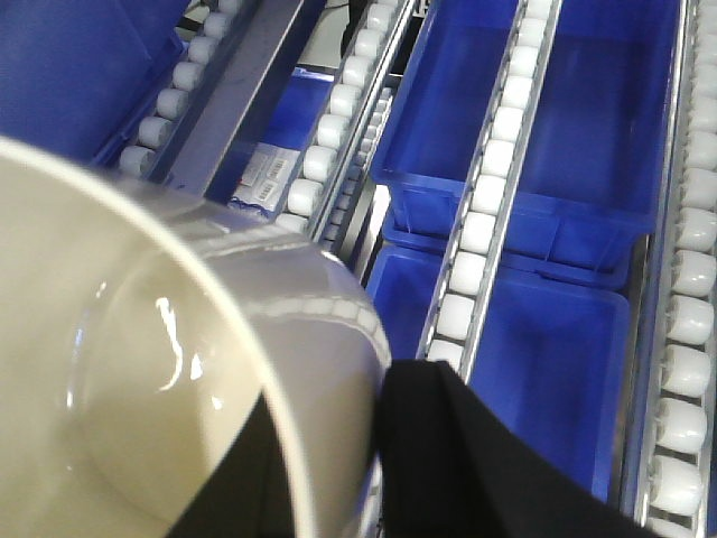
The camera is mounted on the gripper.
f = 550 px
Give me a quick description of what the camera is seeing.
A big cream-colored suction cup or similar rounded part with a black piece fills the lower left, in front of blue plastic bins and rails lined with white rollers.
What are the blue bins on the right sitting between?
They're sitting between rails of white rollers.
Is point x=565, y=179 further back in the scene than the point near x=136, y=371?
Yes.
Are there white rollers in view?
Yes, there are several rows of white rollers.
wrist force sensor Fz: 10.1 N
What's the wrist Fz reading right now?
The wrist Fz reading is 10.1 N.
distance camera point x=649, y=44
Measure in centimetres.
91.4 cm.
